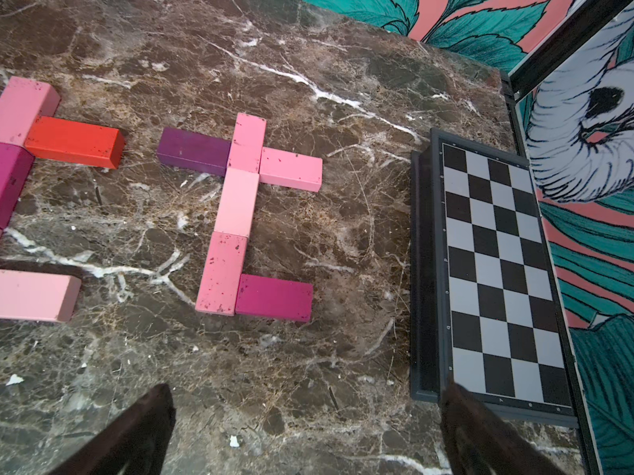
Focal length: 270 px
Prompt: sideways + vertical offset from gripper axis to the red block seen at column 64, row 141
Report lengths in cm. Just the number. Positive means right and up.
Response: [-19.7, 6.1]

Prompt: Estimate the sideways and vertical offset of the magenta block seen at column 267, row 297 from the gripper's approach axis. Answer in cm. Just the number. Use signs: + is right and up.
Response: [-3.2, -4.4]

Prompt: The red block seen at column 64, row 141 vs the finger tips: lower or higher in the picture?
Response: higher

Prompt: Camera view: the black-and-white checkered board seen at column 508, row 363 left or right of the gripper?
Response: right

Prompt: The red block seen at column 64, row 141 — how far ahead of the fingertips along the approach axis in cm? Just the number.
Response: 16.4

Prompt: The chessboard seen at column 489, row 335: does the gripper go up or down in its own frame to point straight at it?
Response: down

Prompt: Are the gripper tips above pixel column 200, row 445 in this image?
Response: yes

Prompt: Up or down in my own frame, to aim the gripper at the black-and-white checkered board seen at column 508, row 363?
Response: down

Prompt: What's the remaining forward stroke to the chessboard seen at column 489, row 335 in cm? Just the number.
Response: 10.7

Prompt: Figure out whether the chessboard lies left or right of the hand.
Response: right

